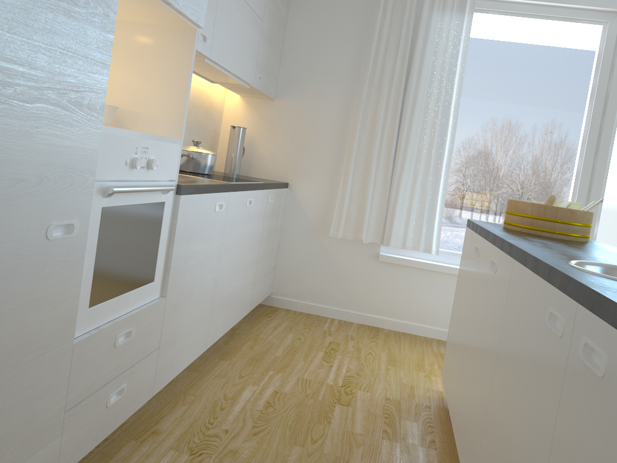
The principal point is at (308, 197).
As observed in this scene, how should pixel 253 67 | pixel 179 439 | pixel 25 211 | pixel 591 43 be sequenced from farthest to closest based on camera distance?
1. pixel 591 43
2. pixel 253 67
3. pixel 179 439
4. pixel 25 211

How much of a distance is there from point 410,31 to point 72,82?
9.62 feet

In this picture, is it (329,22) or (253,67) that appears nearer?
(253,67)

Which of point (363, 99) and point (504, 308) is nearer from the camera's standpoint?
point (504, 308)

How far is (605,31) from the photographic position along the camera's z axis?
12.1 ft

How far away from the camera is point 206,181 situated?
8.28ft

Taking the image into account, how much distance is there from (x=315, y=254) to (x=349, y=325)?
0.57 m

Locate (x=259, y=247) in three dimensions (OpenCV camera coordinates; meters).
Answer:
(-0.32, 0.32, 3.45)

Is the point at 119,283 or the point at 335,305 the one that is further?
the point at 335,305

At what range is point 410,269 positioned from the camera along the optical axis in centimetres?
390

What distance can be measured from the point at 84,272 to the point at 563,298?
49.1 inches

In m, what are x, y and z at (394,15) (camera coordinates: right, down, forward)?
(0.61, -1.30, 3.81)

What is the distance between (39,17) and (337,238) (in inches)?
119

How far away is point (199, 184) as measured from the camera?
2236 mm

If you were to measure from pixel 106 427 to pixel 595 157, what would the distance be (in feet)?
11.5

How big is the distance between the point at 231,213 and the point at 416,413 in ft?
4.39

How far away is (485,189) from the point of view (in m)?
3.88

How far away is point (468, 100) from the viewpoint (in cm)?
388

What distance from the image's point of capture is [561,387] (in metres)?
1.07

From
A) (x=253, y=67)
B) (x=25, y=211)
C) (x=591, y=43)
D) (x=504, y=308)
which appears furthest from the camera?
(x=591, y=43)

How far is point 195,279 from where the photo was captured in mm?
2379

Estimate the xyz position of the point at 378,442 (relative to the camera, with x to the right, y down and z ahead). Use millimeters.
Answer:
(294, 1023, 2234)

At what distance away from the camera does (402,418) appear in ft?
8.17
